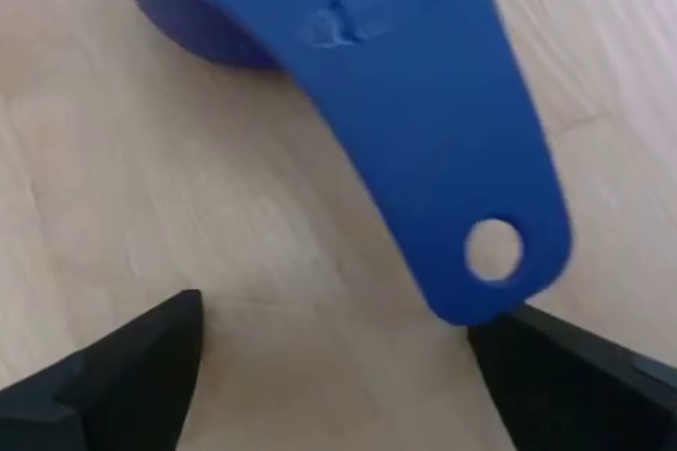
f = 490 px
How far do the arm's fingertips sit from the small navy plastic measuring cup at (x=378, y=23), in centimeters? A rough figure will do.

My estimate: 6 cm.

